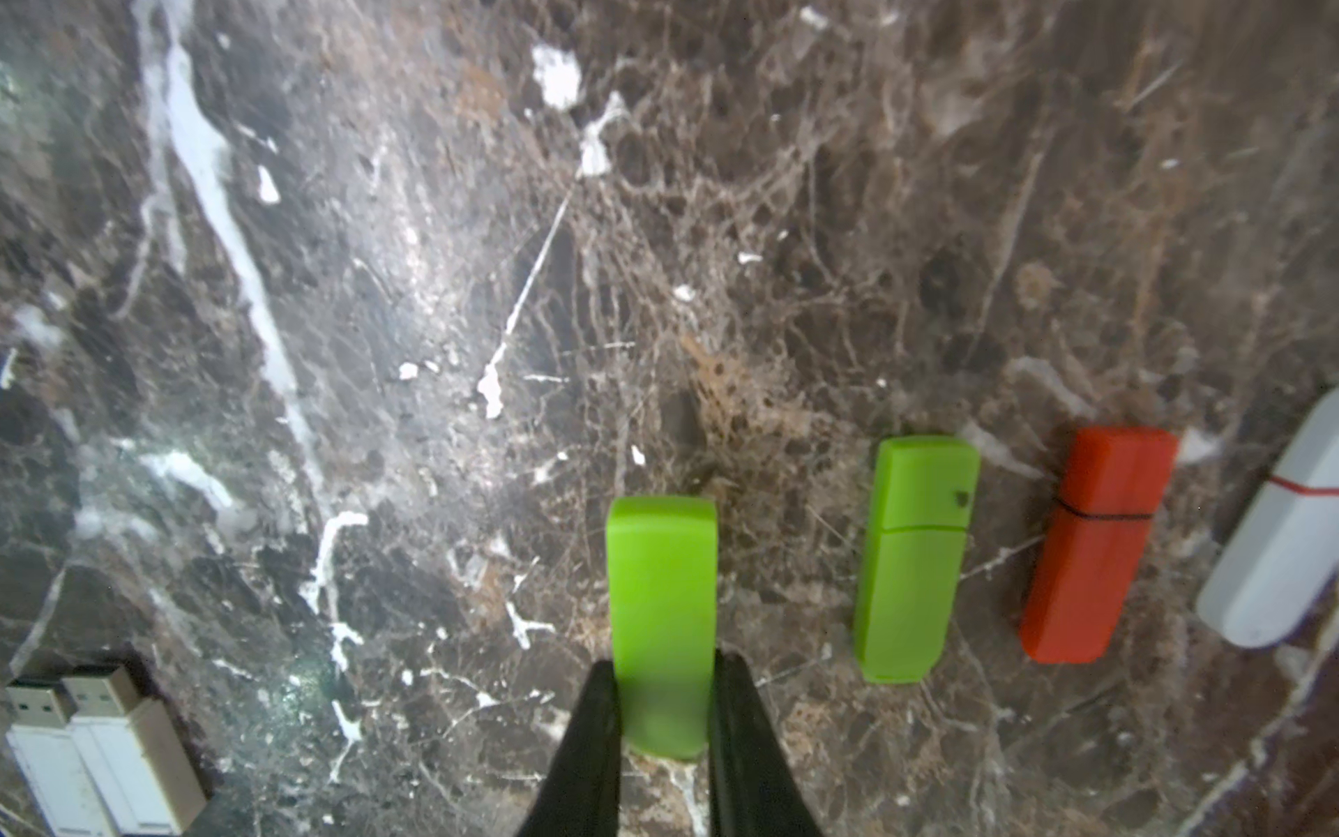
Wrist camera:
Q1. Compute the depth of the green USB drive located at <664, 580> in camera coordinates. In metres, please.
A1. 0.076 metres.

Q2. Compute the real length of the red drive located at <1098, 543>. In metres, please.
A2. 0.055 metres.

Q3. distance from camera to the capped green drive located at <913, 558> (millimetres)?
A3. 102 millimetres.

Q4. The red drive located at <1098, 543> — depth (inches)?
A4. 4.0 inches.

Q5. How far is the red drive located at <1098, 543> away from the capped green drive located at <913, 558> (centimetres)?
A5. 4.0 centimetres.

